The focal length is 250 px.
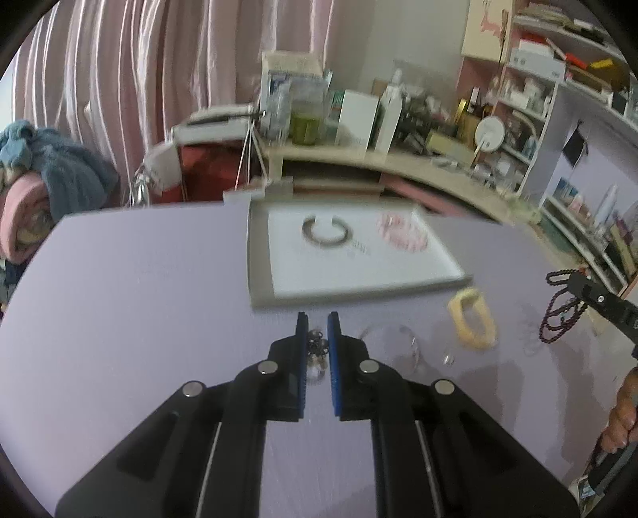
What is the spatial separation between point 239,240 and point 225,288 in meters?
0.087

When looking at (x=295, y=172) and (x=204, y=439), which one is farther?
(x=295, y=172)

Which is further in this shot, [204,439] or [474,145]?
[474,145]

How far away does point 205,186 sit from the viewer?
0.617 m

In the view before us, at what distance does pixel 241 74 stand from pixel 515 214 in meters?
1.120

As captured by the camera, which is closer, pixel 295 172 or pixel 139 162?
pixel 295 172

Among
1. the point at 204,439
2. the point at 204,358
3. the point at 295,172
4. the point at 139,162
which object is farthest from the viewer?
the point at 139,162

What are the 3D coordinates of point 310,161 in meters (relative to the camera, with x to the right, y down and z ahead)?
(-0.027, -0.333, 0.773)

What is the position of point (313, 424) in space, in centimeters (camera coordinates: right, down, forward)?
(-0.4, 13.7, 17.2)

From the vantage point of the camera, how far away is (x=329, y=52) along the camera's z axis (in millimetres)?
672

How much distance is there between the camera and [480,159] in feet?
2.725

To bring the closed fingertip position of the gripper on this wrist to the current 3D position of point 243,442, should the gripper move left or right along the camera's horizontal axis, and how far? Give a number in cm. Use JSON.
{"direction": "left", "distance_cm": 1.7}

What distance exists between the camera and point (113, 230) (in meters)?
0.302

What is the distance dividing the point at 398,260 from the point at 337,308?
0.420ft

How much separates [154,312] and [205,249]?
11.3cm

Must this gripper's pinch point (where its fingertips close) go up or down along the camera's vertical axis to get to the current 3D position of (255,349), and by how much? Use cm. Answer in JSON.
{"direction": "down", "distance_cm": 4.9}

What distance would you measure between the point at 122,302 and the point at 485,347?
0.448 metres

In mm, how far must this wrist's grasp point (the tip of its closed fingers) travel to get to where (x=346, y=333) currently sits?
124

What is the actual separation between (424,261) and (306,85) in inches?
23.68

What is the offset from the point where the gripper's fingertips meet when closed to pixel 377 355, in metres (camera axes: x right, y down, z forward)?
(0.060, 0.061, 0.098)

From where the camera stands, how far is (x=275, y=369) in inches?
2.73

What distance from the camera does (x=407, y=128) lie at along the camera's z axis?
865mm

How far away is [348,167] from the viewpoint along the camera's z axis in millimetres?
802

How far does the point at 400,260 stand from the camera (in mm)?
337

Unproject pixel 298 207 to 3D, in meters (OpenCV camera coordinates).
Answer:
(-0.031, -0.085, 0.385)

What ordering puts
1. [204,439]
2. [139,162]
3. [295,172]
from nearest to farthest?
[204,439]
[295,172]
[139,162]

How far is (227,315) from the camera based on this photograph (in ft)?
0.783
